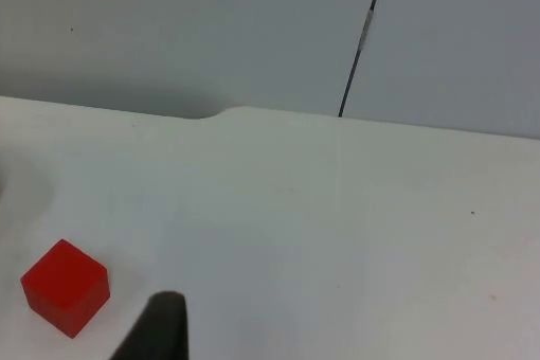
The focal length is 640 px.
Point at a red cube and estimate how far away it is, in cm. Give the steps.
Position in the image: (65, 286)
Endpoints: (38, 261), (95, 312)
Apparent span = √((95 - 38)² + (312 - 261)²) = 76 px
Physical span ≈ 6.4 cm
Depth = focal length · physical span / apparent span = 640 · 6.4 / 76 = 53.9 cm
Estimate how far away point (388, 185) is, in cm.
65.8
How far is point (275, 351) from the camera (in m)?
0.53
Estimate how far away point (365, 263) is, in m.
0.59
